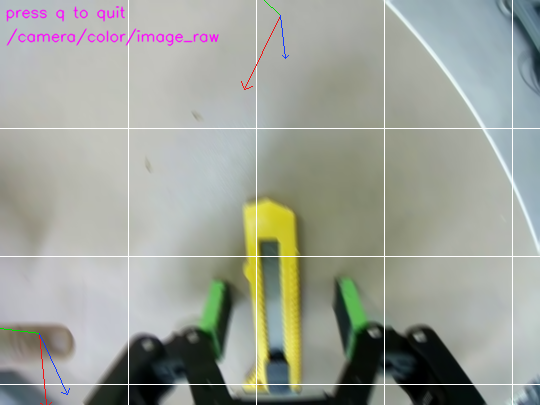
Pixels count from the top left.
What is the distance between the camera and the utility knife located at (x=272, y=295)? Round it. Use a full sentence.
The picture puts the utility knife located at (x=272, y=295) at a depth of 0.15 m.
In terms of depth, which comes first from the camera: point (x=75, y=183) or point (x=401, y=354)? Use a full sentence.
Between point (x=75, y=183) and point (x=401, y=354), the one more in the foreground is point (x=401, y=354).
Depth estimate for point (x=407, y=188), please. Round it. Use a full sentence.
From the lens, point (x=407, y=188) is about 0.14 m away.
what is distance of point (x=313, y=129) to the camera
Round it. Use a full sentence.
The distance from the camera to point (x=313, y=129) comes out to 0.13 m.
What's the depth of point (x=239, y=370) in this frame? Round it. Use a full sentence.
The range from the camera to point (x=239, y=370) is 0.18 m.
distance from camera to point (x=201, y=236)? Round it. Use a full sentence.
The range from the camera to point (x=201, y=236) is 0.15 m.
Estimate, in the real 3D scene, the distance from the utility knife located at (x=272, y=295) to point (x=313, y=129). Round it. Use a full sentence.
Taking depth into account, the utility knife located at (x=272, y=295) and point (x=313, y=129) are 0.08 m apart.
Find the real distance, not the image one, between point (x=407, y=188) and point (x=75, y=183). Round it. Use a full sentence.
The distance separating point (x=407, y=188) and point (x=75, y=183) is roughly 0.17 m.
